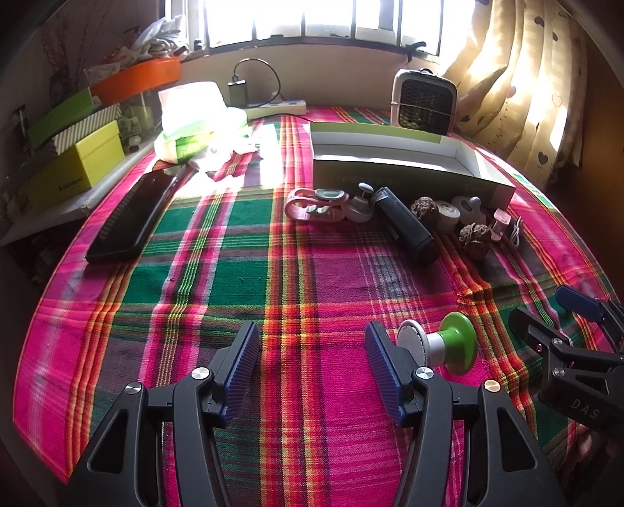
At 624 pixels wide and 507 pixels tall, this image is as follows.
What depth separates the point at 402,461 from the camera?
0.254ft

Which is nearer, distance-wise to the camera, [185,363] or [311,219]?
[185,363]

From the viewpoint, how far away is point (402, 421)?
61 mm

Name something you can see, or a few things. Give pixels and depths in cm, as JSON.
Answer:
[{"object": "black flat case", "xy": [129, 218], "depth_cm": 18.7}, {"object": "green-and-white knob", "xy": [445, 345], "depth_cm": 9.3}]

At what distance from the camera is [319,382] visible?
109mm

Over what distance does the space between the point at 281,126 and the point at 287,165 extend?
188 millimetres

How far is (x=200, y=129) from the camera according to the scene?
0.301m

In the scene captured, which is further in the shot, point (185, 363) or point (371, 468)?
point (185, 363)

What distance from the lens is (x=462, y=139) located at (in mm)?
445

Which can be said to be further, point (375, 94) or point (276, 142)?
point (375, 94)

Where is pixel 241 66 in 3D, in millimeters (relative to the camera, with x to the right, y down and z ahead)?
(-200, -568, 488)

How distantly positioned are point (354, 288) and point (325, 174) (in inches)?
4.21

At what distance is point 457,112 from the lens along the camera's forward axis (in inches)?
19.18

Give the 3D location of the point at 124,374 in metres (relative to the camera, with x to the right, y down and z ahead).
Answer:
(-0.114, 0.066, 0.102)

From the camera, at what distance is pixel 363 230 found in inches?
7.35

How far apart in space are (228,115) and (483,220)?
38.6 cm

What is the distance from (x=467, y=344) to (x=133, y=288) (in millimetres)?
215

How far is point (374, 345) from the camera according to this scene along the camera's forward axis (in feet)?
0.327
